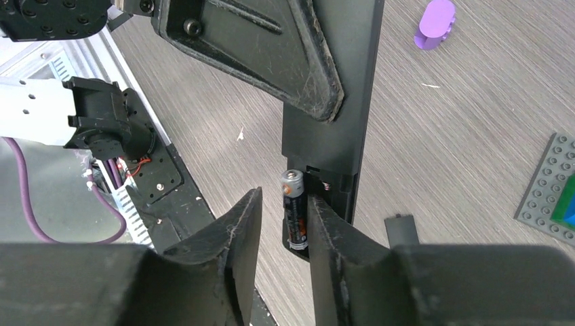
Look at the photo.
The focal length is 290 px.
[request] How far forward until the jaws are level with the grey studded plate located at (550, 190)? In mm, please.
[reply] Looks like 127 mm.
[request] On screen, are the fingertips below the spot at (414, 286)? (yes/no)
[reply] No.
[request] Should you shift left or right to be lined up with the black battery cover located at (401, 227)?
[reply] Right, no doubt.
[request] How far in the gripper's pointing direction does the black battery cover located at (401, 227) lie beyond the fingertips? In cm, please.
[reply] Roughly 10.2 cm.
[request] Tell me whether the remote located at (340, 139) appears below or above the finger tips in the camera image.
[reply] In the camera image, the remote located at (340, 139) is above the finger tips.
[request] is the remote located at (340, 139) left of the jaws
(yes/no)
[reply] No.
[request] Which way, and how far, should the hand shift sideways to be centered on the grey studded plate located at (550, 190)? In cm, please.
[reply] My estimate is 33.4 cm to the right.
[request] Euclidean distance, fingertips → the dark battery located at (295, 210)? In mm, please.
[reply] My estimate: 13 mm.
